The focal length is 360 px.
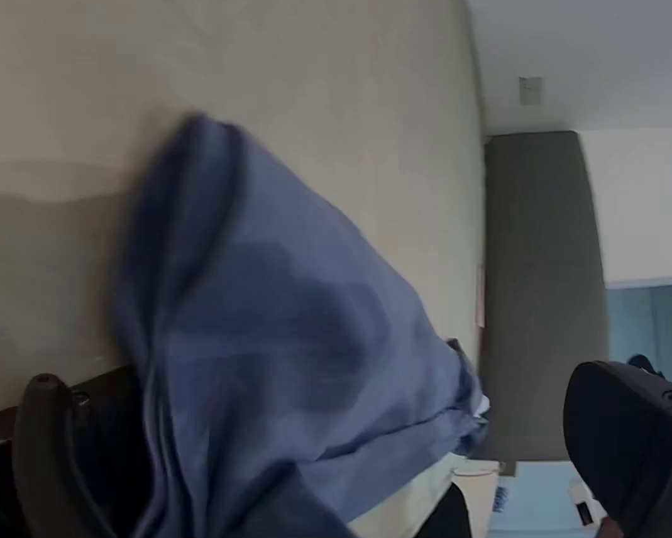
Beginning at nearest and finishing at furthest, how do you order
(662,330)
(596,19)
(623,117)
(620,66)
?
(596,19) → (620,66) → (623,117) → (662,330)

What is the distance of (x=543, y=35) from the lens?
3.399ft

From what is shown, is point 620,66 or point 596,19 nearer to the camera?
point 596,19

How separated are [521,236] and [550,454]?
2.837 feet

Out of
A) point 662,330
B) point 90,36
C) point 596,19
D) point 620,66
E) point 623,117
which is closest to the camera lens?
point 90,36

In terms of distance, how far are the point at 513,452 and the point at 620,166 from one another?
4.473 feet

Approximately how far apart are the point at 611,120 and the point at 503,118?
590mm

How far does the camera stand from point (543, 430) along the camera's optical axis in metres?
1.04

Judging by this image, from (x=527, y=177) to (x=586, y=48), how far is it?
2.108 ft

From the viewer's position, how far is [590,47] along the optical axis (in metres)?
1.00

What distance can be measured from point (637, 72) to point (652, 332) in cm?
377.0

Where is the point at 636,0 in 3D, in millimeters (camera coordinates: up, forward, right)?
(947, 724, 1118)

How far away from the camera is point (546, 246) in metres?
1.27

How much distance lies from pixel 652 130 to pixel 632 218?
1.933ft

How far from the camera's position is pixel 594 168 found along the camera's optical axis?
1344mm

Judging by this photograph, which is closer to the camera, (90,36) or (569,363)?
(90,36)

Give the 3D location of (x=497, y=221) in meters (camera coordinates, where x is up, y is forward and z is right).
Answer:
(0.185, 1.402, 0.684)

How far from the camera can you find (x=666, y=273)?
1.06m

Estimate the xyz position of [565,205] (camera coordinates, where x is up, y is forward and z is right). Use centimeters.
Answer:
(23.9, 129.7, 97.7)

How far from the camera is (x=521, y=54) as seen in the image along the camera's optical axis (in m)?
1.16

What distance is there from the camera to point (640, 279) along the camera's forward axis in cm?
111.2

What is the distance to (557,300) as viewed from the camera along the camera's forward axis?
118.4 cm

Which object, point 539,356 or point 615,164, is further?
point 615,164
